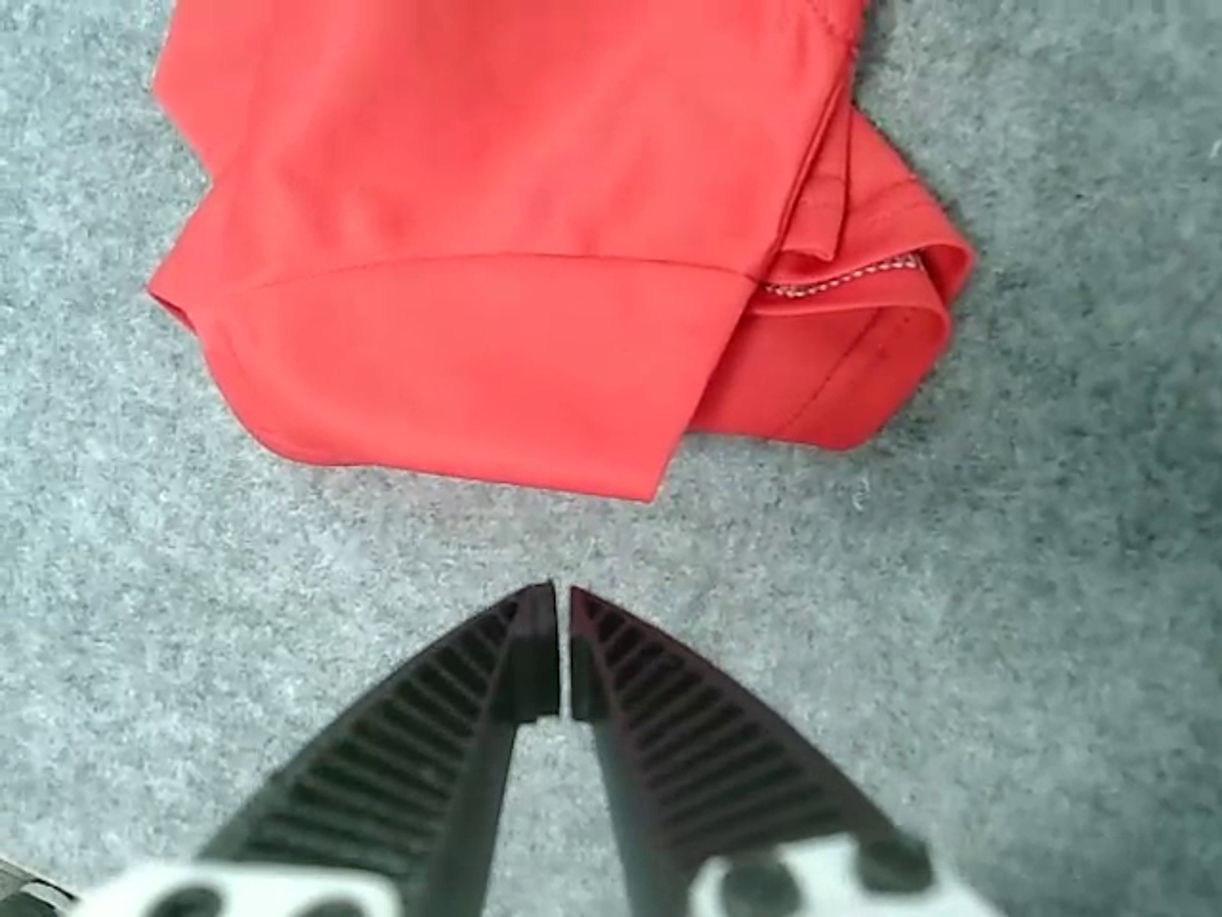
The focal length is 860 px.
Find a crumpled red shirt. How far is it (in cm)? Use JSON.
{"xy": [518, 230], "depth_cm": 19.8}
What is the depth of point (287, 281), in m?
0.200
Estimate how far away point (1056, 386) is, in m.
0.199
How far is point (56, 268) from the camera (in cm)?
24.1
